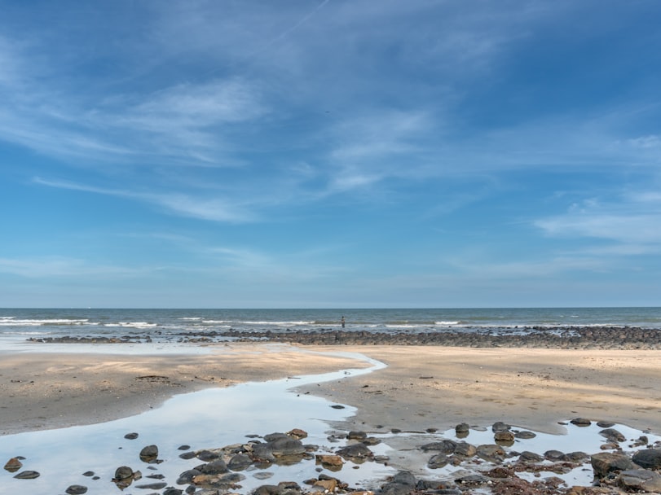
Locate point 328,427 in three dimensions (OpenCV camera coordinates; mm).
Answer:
(-37, 3241, 9790)

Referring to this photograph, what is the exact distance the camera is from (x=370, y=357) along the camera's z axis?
23.8 m

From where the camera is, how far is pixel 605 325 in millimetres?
60031

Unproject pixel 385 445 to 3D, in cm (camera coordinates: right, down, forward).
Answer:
(86, 313, 860)

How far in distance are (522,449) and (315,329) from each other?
4536 cm

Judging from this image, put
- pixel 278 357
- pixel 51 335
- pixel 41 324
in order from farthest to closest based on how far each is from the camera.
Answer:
pixel 41 324 > pixel 51 335 > pixel 278 357

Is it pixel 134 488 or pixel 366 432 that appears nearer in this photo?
pixel 134 488

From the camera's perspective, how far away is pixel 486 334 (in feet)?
143

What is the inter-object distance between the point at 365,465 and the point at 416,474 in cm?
74

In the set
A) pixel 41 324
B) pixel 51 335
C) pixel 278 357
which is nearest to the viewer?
pixel 278 357

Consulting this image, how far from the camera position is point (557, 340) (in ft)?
119

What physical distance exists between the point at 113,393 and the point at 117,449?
5260 millimetres

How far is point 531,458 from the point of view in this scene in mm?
7853

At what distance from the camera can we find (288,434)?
9035 mm

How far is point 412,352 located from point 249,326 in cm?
3512

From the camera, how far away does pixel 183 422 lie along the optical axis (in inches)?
399

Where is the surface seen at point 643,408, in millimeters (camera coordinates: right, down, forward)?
(6546, 3384, 11756)

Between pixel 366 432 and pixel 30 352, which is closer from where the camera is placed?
pixel 366 432

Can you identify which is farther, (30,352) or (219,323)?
(219,323)

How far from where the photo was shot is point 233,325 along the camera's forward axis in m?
60.7

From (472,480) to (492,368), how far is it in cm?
1280

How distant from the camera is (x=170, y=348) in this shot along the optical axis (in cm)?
2871

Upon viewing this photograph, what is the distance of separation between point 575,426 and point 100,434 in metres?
8.45
